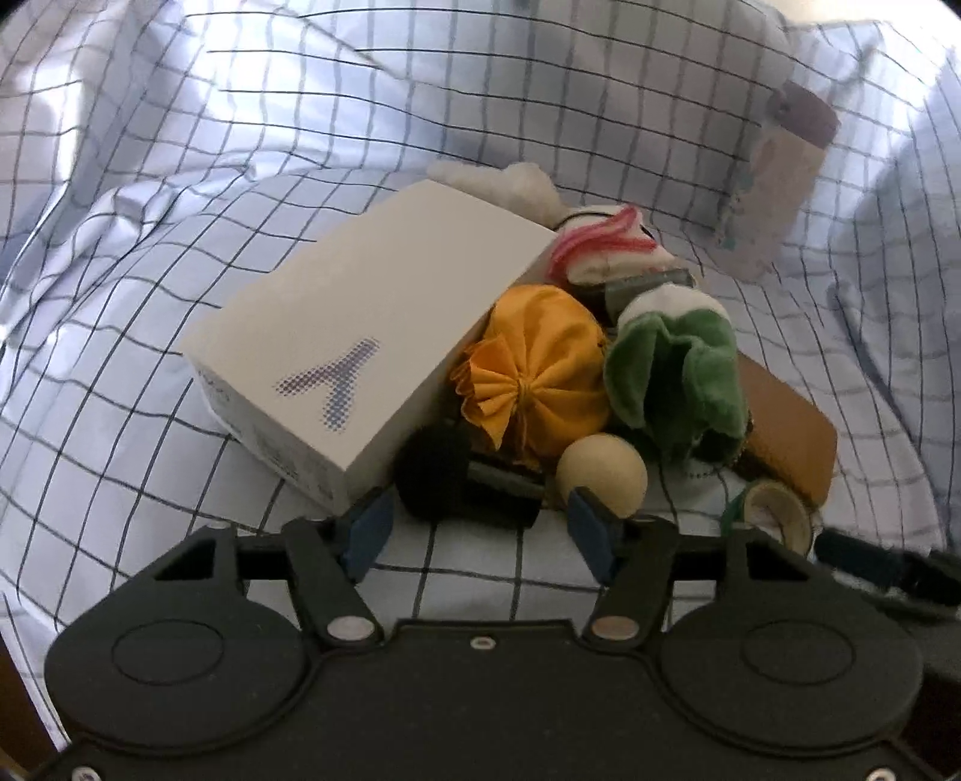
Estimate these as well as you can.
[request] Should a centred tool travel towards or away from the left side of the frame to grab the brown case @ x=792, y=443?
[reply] Away from
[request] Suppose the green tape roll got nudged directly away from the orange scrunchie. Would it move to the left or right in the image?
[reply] Right
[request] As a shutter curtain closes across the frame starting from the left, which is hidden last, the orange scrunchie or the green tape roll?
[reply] The green tape roll
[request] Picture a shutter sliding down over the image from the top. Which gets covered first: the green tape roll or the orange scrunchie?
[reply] The orange scrunchie
